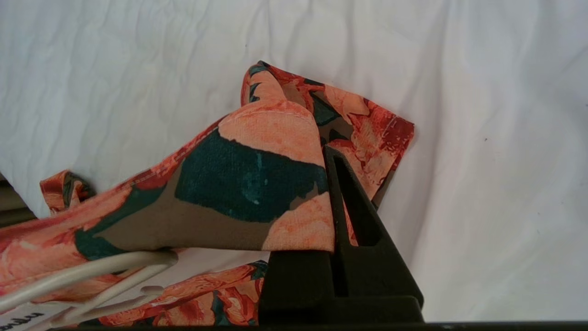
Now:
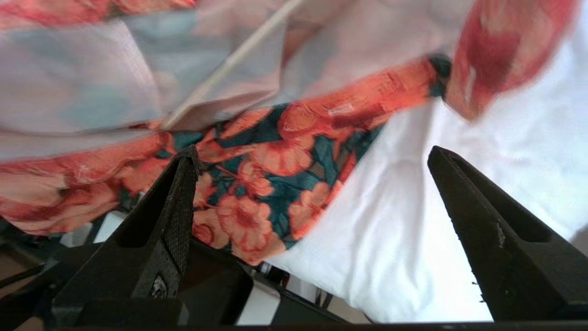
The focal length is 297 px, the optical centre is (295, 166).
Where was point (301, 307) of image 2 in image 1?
out of view
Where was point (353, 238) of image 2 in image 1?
out of view
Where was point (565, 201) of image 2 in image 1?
out of view
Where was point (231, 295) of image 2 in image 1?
out of view
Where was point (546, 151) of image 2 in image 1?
out of view
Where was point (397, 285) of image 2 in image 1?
out of view
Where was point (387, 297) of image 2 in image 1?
out of view
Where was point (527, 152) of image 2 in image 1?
out of view
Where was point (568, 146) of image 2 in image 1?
out of view
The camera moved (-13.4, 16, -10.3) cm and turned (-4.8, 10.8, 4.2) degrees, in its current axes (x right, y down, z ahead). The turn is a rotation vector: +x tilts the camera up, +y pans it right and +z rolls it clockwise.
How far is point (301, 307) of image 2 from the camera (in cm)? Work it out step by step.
Same point in image 1: out of view, so can't triangulate
Depth by eye ≈ 48.2 cm
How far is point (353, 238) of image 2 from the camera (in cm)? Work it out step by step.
Same point in image 1: out of view, so can't triangulate
Depth by eye ≈ 42.8 cm
